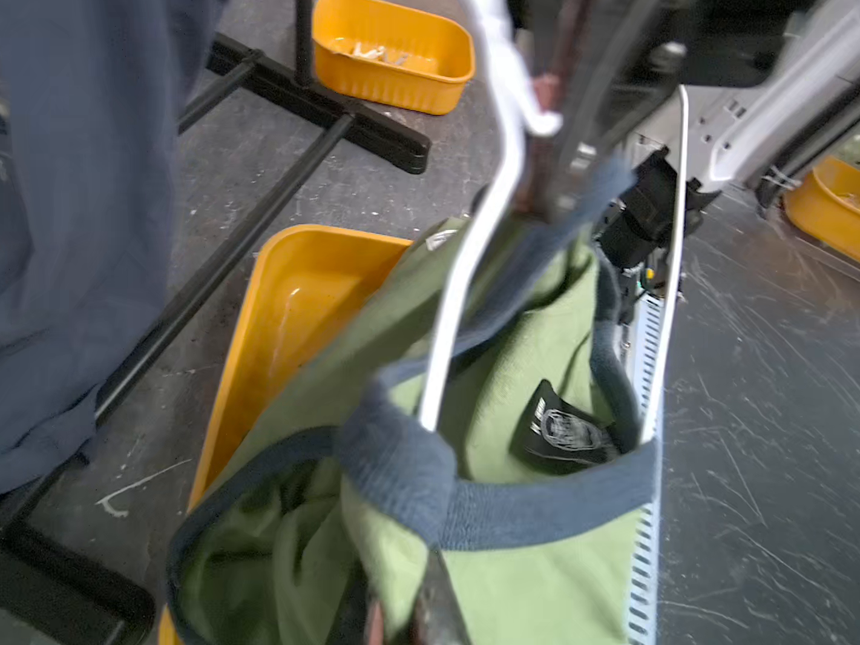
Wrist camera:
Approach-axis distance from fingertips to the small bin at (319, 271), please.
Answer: 35.0 centimeters
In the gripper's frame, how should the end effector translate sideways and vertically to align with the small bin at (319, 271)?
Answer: Left 8.2 centimeters / down 5.8 centimeters
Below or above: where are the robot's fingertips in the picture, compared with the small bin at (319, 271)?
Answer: Below
